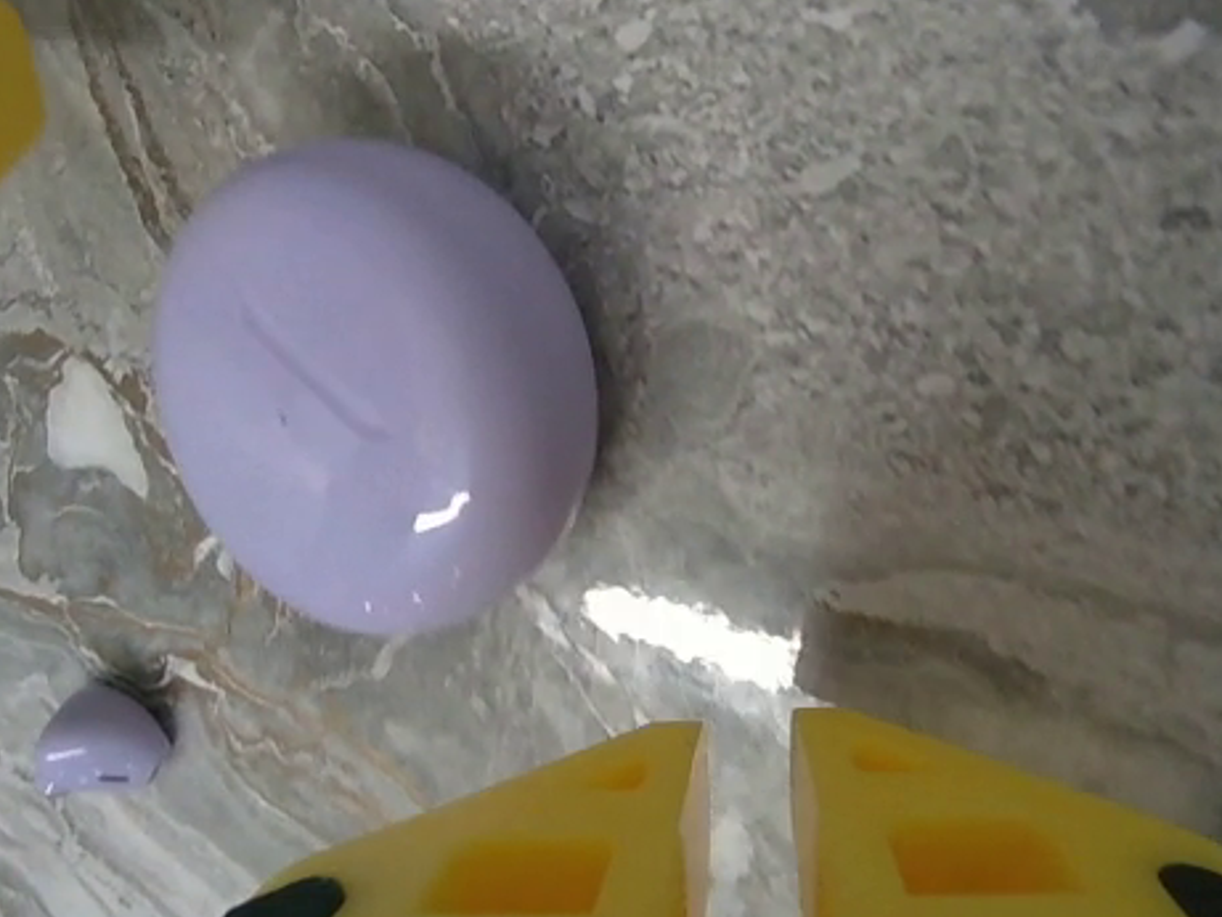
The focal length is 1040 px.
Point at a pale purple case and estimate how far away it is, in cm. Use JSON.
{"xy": [377, 396], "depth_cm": 9.0}
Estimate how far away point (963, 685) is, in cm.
9.5
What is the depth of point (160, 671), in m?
0.149
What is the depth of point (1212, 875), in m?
0.062
